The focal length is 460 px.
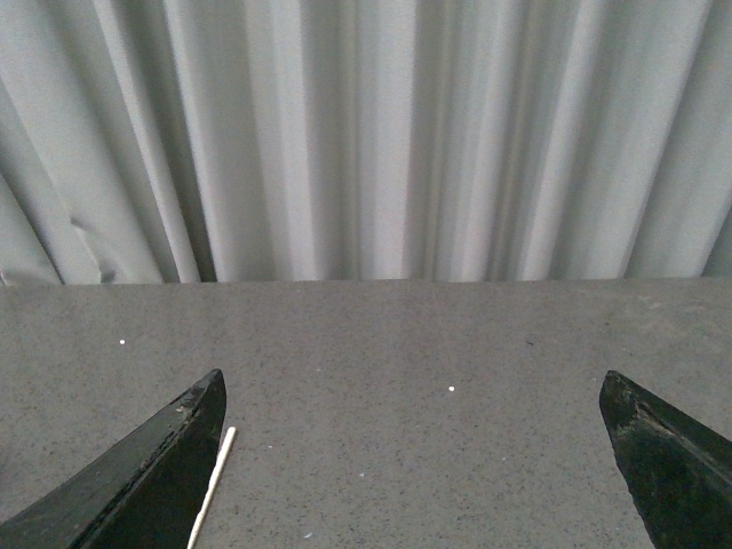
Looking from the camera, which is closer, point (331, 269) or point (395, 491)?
point (395, 491)

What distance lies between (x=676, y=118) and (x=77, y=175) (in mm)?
803

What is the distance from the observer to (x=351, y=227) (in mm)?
720

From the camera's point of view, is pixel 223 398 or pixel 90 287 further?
pixel 90 287

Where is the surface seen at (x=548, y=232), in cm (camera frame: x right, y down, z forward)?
(27.4, -7.1, 68.4)

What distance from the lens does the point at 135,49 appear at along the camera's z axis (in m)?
0.537

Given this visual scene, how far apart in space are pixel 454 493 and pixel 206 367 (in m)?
0.309

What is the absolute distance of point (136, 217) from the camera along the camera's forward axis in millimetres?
653

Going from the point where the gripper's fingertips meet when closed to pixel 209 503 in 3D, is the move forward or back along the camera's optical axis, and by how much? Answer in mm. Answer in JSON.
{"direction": "forward", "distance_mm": 280}

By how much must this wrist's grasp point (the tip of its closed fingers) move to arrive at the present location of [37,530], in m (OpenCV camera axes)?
(-0.050, 0.010, -0.042)

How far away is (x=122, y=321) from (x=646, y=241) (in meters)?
0.790

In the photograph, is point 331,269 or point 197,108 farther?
point 331,269

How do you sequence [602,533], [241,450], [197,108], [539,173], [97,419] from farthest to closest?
1. [539,173]
2. [197,108]
3. [97,419]
4. [241,450]
5. [602,533]

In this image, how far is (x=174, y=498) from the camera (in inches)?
3.07

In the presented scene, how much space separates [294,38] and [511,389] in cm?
47.9

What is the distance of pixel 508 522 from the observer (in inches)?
14.41

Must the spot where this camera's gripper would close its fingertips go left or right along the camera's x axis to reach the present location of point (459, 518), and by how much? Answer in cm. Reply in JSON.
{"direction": "right", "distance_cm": 6.8}

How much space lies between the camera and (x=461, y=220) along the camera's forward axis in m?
0.684

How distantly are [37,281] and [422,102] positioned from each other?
0.628 metres

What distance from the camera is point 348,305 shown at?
2.121 ft

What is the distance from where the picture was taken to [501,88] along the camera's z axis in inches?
22.56

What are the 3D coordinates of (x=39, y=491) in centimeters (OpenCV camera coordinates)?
(-28.5, 18.4, 39.3)

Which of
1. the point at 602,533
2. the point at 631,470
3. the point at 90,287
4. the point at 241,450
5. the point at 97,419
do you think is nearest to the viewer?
the point at 631,470

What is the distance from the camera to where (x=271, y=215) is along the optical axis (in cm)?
70.1

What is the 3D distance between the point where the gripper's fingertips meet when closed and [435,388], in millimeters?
415

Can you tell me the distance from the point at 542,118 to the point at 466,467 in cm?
46.5

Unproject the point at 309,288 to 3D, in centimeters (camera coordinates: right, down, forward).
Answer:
(-8.6, 1.3, 68.8)
